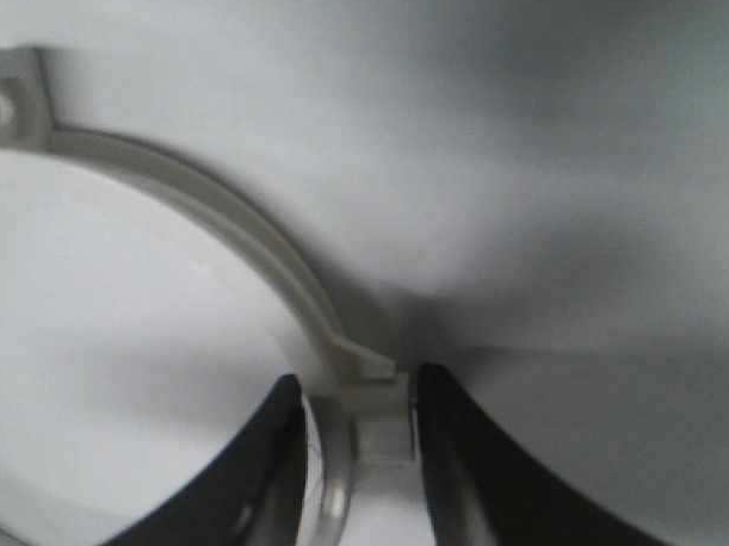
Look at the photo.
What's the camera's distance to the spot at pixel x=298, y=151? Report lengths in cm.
I'd estimate 11.0 cm.
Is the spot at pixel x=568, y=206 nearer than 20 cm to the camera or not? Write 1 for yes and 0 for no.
1
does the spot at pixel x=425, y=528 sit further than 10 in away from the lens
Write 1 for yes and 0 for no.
0
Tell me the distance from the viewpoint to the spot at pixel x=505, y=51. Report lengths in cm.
That's 10.1 cm.
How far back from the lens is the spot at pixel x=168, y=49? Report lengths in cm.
That's 10.4 cm.
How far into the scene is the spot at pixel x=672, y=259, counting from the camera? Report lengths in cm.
It's about 11.2 cm away.
